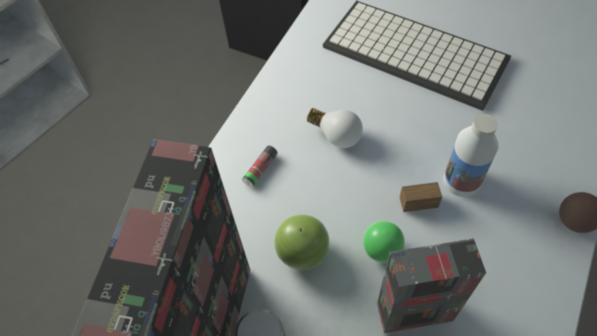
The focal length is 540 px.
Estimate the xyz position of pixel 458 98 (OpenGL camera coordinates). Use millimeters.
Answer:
(264, 115, -883)

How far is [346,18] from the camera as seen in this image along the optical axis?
0.99 meters

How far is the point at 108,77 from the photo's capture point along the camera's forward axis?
217.4cm

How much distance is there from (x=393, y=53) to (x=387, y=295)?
47.3cm

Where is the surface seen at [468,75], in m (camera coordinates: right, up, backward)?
(0.285, 0.156, -0.899)

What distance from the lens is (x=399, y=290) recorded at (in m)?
0.56

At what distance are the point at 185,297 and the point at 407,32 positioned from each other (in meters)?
0.67

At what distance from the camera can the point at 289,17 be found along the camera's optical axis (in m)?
1.92

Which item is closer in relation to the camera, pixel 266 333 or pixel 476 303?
pixel 266 333

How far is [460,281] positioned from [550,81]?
505 millimetres

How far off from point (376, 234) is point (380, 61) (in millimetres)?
351

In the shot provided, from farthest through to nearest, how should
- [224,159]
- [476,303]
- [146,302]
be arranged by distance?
[224,159] → [476,303] → [146,302]

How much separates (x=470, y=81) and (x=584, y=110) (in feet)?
0.61

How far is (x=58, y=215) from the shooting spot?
6.042ft

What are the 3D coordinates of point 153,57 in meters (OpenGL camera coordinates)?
(-0.602, 0.461, -2.225)

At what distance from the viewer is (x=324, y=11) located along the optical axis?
40.26 inches

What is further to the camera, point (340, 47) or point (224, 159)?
point (340, 47)

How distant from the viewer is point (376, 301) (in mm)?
717

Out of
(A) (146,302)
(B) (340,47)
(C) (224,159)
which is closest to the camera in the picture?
(A) (146,302)

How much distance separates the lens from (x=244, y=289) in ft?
2.39

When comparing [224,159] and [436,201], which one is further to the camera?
[224,159]

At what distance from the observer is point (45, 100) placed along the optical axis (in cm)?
210.7

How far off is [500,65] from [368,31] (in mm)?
235
